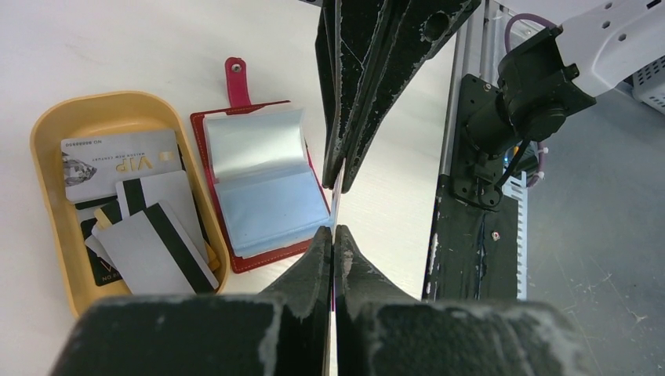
(1) Would shifting the gripper slightly leftward, as seen by the camera, bring it nearer to the card seen at x=148, y=246?
Options: no | yes
Solution: yes
(2) If a tag for the gripper must sit beside it facing the card seen at x=148, y=246, should it go on the gripper's left or right side?
Options: right | left
Solution: left
